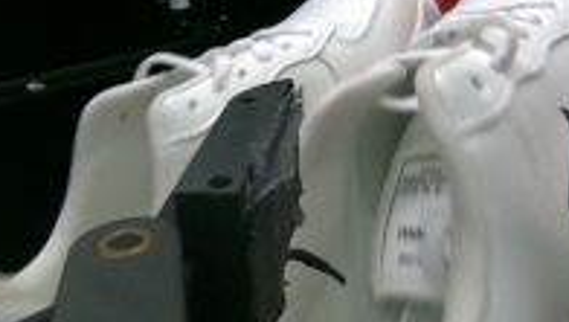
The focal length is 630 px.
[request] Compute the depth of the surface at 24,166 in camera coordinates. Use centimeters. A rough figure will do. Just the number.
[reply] 121
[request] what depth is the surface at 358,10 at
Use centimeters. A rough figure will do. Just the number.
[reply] 31
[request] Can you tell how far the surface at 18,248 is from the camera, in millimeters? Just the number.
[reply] 1208
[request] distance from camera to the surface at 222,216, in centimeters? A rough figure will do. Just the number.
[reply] 8
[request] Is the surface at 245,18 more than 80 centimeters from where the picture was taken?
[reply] yes
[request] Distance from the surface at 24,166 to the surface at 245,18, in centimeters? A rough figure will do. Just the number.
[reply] 60
